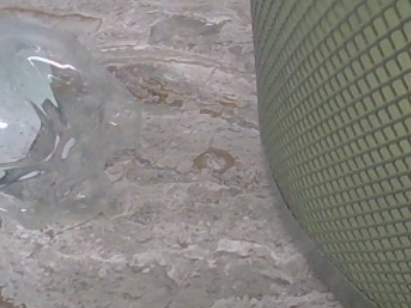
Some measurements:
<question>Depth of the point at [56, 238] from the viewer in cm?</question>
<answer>18.4</answer>
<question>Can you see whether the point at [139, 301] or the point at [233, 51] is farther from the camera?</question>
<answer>point at [233, 51]</answer>
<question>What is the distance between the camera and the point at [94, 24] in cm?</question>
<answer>25.7</answer>
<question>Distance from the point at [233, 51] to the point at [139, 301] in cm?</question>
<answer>11.9</answer>
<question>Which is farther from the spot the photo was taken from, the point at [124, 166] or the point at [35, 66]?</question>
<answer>point at [124, 166]</answer>
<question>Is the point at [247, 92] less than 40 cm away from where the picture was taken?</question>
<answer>Yes</answer>
